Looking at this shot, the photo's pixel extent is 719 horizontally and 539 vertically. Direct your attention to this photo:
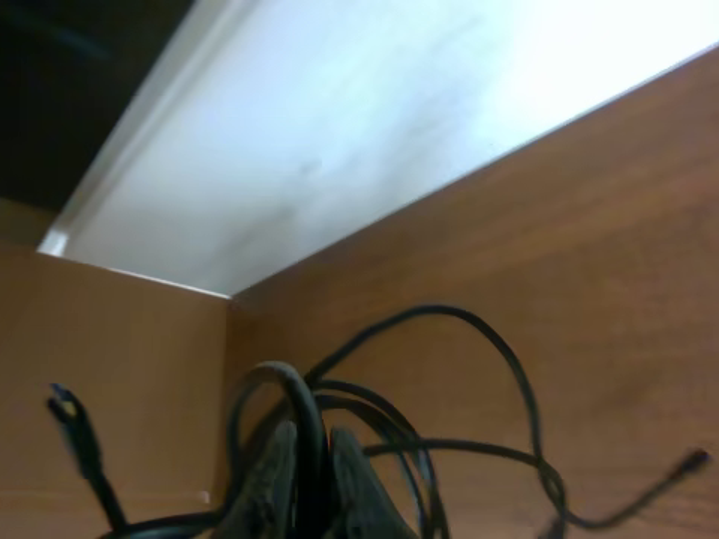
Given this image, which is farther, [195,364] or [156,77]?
[195,364]

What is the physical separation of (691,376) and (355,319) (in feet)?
1.442

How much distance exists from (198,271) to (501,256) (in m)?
0.614

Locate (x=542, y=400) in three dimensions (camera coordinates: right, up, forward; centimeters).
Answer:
(18.8, -13.6, 51.9)

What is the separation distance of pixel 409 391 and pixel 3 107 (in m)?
0.651

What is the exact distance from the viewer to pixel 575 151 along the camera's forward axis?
56.9cm

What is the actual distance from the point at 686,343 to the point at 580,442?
13.0cm

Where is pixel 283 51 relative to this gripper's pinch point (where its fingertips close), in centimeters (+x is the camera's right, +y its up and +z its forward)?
(-6.6, 24.7, 37.2)

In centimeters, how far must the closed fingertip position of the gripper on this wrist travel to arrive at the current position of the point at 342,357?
67.8

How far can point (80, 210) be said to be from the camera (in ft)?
2.478

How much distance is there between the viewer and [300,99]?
20.80 inches

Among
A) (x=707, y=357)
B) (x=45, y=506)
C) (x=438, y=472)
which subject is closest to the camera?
(x=707, y=357)

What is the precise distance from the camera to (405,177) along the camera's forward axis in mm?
678

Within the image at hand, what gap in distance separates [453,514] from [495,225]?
0.344 metres

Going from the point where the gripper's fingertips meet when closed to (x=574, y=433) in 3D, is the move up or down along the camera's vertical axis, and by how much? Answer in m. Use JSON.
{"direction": "down", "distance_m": 0.125}

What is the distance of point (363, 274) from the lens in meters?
0.780

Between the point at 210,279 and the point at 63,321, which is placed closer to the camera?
the point at 63,321

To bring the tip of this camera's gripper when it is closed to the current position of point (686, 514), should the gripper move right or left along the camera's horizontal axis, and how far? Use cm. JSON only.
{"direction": "right", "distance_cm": 27.0}

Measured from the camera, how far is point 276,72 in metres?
0.492

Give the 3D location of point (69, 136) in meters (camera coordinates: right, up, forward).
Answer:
(-0.405, 0.186, 0.644)

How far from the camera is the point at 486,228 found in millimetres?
633

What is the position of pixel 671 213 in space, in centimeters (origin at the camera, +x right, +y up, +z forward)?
(29.2, 5.3, 48.0)

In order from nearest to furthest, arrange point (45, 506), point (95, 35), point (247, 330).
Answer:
point (95, 35) < point (45, 506) < point (247, 330)

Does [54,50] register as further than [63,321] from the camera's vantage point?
No

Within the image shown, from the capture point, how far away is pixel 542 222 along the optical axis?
0.576m

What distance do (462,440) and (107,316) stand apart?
0.713m

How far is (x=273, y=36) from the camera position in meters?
0.451
